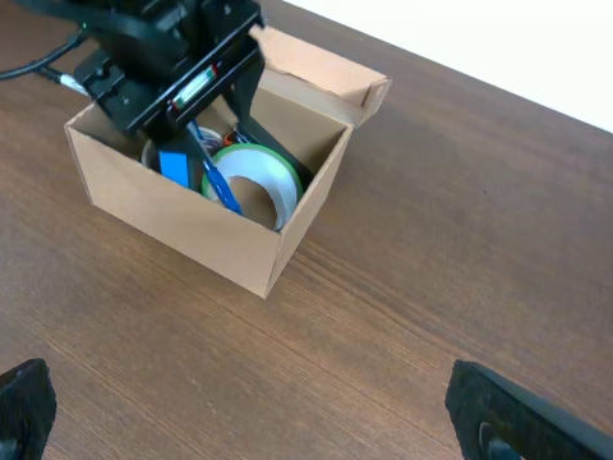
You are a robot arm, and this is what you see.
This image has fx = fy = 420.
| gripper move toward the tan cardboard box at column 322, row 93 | Right by 3 in, up by 1 in and forward by 16 in. |
